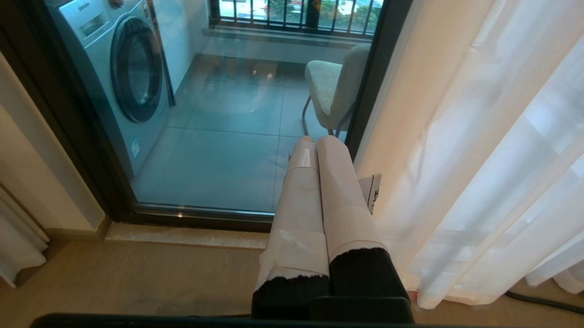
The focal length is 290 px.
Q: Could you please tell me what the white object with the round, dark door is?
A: A washing machine
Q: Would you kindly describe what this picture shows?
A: A gripper with two pale, wrapped fingers points towards a dark-framed glass door, with a tiled area holding a washing machine and a chair beyond it and white curtains to the right.
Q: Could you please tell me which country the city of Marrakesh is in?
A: Marrakesh is in Morocco.
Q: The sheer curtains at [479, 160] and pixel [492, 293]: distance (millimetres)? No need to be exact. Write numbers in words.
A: seven hundred twenty-nine millimetres
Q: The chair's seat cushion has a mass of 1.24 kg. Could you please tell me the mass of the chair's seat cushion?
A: 1.24 kg
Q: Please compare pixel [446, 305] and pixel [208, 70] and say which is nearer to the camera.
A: pixel [208, 70]
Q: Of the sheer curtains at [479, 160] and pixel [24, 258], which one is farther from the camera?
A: pixel [24, 258]
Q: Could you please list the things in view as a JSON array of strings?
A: ["washing machine", "chair", "glass door", "curtains", "tiled floor", "window", "railing", "gripper fingers"]
